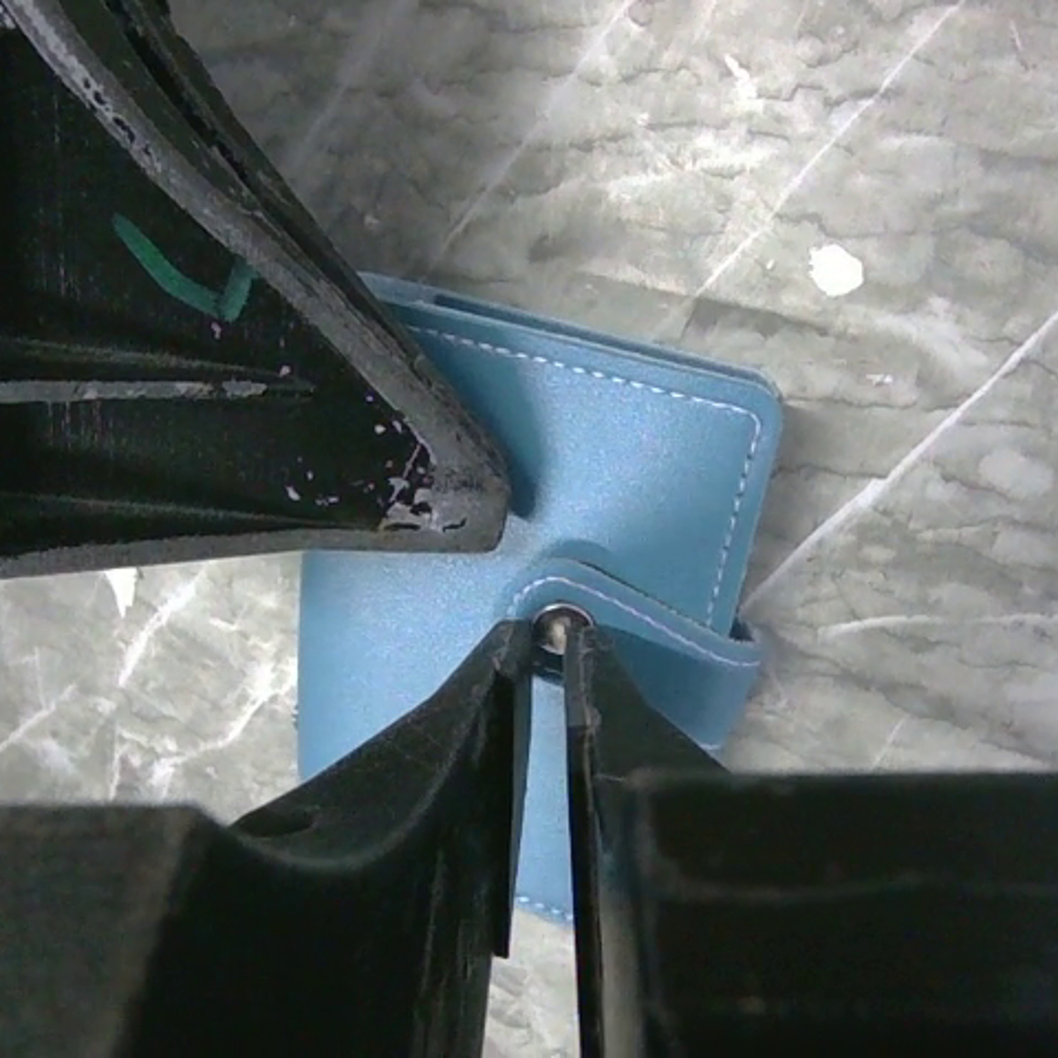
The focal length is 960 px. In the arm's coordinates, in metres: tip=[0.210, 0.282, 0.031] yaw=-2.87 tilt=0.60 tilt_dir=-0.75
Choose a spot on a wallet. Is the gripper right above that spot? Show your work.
Wallet: at (635, 428)
Where the gripper would land: (566, 624)
Gap right in the picture ≈ 0.010 m
Gap up in the picture ≈ 0.033 m
Picture right, in the arm's axes = (cos(yaw), sin(yaw)) = (cos(-2.87), sin(-2.87)) = (-0.963, -0.268)
Picture up, in the arm's axes = (-sin(yaw), cos(yaw)) = (0.268, -0.963)
Move = gap right × picture right + gap up × picture up = 0.010 × (-0.963, -0.268) + 0.033 × (0.268, -0.963) = (-0.001, -0.034) m
Target = tip + move = (0.210, 0.282) + (-0.001, -0.034) = (0.209, 0.248) m
Length of the move = √((-0.001)² + (-0.034)²) = 0.034 m
Lined up (within 0.02 m)? 0.034 ≥ 0.02, so no
